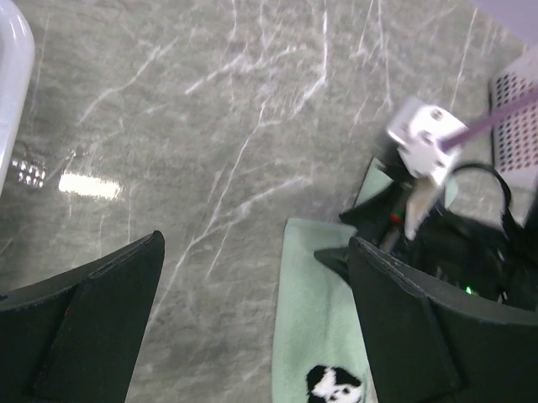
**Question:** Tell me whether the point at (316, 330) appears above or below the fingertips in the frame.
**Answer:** In the frame, the point at (316, 330) is below the fingertips.

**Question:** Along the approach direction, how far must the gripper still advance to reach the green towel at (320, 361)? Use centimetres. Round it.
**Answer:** The approach depth from the fingertips to the green towel at (320, 361) is about 2 centimetres.

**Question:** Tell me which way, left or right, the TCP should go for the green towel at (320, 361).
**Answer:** With the gripper as reference, the green towel at (320, 361) sits to the right.

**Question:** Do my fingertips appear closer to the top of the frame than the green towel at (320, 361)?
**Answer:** Yes.

